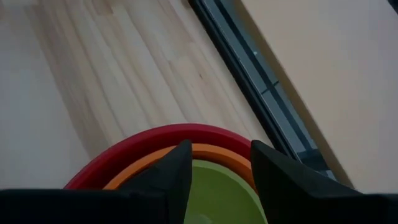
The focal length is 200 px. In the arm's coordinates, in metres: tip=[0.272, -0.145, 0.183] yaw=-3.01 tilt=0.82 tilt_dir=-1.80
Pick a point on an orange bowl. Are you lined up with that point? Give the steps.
Orange bowl: at (205, 152)
Going straight down, the gripper lands at: (158, 177)
Offset right in the image ≈ 0.027 m
Offset up in the image ≈ 0.017 m
Image right, in the arm's axes = (cos(yaw), sin(yaw)) = (cos(-3.01), sin(-3.01)) = (-0.991, -0.131)
Image up, in the arm's axes = (-sin(yaw), cos(yaw)) = (0.131, -0.991)
Move = offset right × image right + offset up × image up = 0.027 × (-0.991, -0.131) + 0.017 × (0.131, -0.991) = (-0.025, -0.020) m
Target = tip + move = (0.272, -0.145) + (-0.025, -0.020) = (0.247, -0.165) m
Length of the move = √((-0.025)² + (-0.020)²) = 0.032 m
Lined up (within 0.02 m)? 0.032 ≥ 0.02, so no
